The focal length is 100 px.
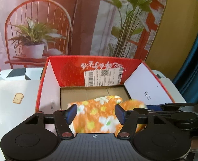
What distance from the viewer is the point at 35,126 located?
5.8 cm

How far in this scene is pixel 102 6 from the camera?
0.332 metres

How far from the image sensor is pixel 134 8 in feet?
1.138

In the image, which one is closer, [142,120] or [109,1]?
[142,120]

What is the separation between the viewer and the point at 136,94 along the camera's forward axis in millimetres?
288

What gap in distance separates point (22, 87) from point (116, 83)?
1.076 feet

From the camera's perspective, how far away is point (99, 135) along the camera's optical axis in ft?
0.194

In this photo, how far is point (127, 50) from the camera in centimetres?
51.6

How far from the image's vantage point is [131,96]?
30.2cm

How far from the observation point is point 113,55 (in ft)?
1.729

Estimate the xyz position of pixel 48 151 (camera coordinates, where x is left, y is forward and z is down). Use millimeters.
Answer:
(28, 38, 40)

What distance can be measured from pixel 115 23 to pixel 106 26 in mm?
43

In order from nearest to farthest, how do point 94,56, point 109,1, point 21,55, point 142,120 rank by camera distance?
1. point 142,120
2. point 94,56
3. point 109,1
4. point 21,55

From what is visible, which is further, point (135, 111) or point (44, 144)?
point (135, 111)

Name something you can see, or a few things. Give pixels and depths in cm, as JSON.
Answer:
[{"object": "red box", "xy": [74, 73], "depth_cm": 25.8}]

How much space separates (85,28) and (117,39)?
171 mm

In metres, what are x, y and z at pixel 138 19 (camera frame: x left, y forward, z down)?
(-0.202, 0.391, -0.306)
